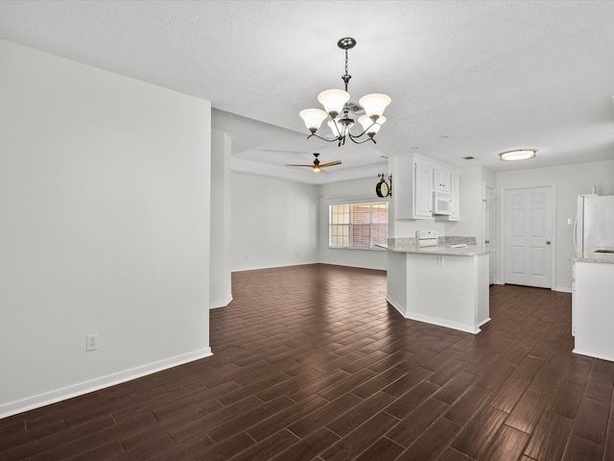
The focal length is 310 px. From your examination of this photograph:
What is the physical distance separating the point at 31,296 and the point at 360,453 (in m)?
2.41

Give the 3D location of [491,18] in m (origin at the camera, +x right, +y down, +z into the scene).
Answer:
(1.09, -1.24, 1.85)

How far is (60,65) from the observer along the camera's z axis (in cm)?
232

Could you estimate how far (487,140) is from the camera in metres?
4.48

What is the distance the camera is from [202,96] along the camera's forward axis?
117 inches

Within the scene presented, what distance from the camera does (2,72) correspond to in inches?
83.1

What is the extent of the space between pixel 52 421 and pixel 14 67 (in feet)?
7.79

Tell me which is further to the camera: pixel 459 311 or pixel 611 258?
pixel 459 311

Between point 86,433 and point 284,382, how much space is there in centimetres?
131

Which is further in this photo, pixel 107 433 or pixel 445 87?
pixel 445 87

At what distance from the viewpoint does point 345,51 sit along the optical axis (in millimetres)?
2197

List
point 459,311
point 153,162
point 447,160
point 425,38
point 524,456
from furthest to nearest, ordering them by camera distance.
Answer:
1. point 447,160
2. point 459,311
3. point 153,162
4. point 425,38
5. point 524,456

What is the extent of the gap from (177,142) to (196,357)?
2.02 metres

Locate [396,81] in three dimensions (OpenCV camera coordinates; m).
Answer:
(0.76, -1.26, 2.66)

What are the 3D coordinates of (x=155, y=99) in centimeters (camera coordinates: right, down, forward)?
(-133, -115, 276)

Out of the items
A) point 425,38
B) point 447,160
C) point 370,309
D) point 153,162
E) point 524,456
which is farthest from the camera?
point 447,160

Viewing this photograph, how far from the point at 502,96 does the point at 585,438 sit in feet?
8.99

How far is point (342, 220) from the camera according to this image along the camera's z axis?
993 cm

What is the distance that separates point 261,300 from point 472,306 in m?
3.16

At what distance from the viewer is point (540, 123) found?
12.2 feet

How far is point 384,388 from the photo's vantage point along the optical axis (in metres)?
2.43

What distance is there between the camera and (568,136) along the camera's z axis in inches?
167
